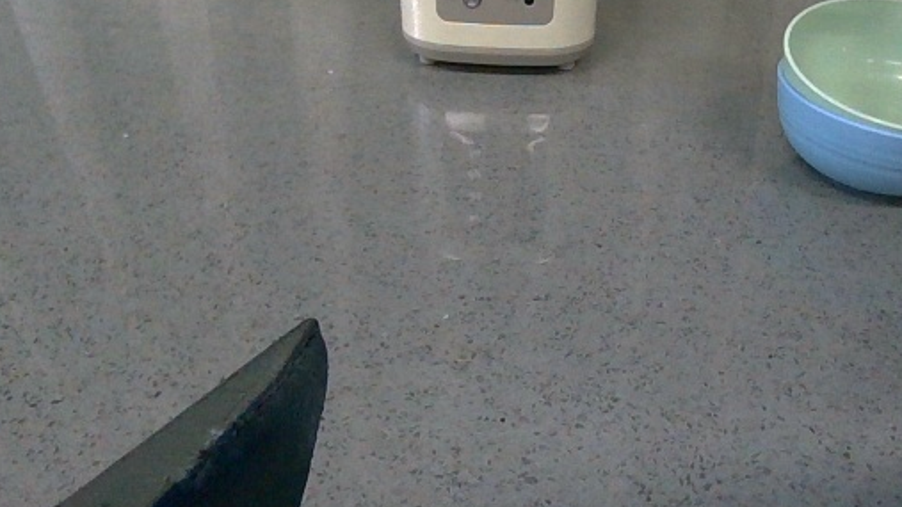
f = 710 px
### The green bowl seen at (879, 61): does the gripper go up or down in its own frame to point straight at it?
down

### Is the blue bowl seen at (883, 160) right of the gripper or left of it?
right

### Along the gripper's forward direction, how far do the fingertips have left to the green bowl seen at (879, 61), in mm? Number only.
366

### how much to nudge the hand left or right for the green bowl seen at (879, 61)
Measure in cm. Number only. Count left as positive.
-20.8

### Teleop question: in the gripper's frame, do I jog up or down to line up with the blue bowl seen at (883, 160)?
down

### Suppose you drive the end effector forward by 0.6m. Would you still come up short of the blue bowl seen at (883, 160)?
Nope

